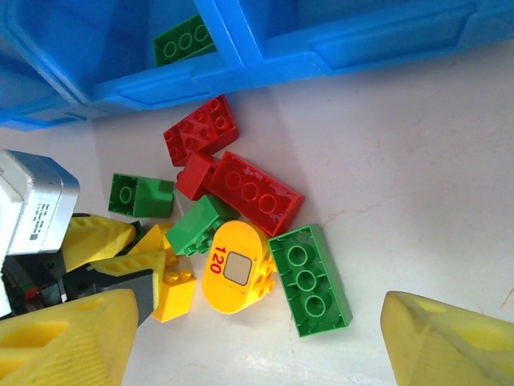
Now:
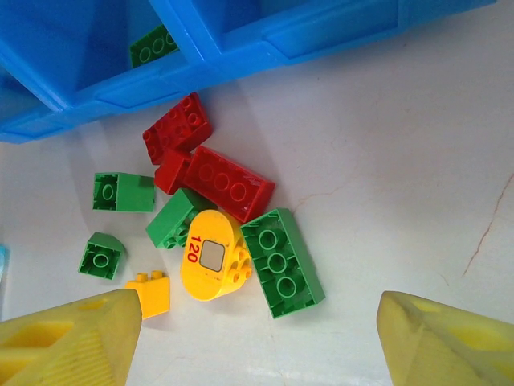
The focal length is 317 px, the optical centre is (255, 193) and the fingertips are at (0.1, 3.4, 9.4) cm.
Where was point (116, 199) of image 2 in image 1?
[134, 203]
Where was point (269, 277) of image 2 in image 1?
[295, 293]
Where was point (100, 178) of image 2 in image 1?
[118, 180]
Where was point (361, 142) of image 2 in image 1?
[400, 161]
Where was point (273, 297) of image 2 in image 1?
[300, 315]
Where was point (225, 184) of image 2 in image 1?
[253, 194]
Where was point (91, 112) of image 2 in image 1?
[109, 107]
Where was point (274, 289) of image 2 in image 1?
[301, 307]
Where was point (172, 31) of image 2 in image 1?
[212, 32]
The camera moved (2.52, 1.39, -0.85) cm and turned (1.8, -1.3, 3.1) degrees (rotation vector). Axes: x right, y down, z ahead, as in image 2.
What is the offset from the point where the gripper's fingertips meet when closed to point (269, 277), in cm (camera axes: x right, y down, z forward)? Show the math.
Same point in image 1: (295, 293)
Lens distortion: small
Without the rotation = (295, 293) rotated by (-1.8, 1.3, -3.1) degrees = (308, 302)
Shift in x = 308 - 269 = 39 px
Pixels from centre = 308 - 255 = 53 px
Depth = (focal length · move right - pixels from centre · move ahead) / shift = (317 · 2.52 - 53 · (-0.85)) / 39 = (798.84 - (-45.05)) / 39 = 843.89 / 39 = 21.6 cm
Right of the camera = (x - centre x) · depth / focal length = (269 - 255) · 21.6 / 317 = 1.0 cm
Down from the camera = (y - centre y) · depth / focal length = (277 - 193) · 21.6 / 317 = 5.7 cm
From the fingertips = (right, down, depth) - fingertips = (1.0, 5.7, 21.6) - (0.1, 3.4, 9.4) = (0.9, 2.3, 12.2) cm
Is that point where the fingertips would close? no
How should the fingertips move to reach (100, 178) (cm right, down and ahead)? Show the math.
Same point in image 1: (118, 180)
Lens distortion: small
Without the rotation = (118, 180) rotated by (-1.8, 1.3, -3.1) degrees = (126, 197)
Shift in x = 126 - 100 = 26 px
Pixels from centre = 126 - 255 = -129 px
Depth = (focal length · move right - pixels from centre · move ahead) / shift = (317 · 2.52 - (-129) · (-0.85)) / 26 = (798.84 - 109.65) / 26 = 689.19 / 26 = 26.5 cm
Right of the camera = (x - centre x) · depth / focal length = (100 - 255) · 26.5 / 317 = -13.0 cm
Down from the camera = (y - centre y) · depth / focal length = (178 - 193) · 26.5 / 317 = -1.3 cm
From the fingertips = (right, down, depth) - fingertips = (-13.0, -1.3, 26.5) - (0.1, 3.4, 9.4) = (-13.1, -4.7, 17.1) cm
Is that point where the fingertips would close? no
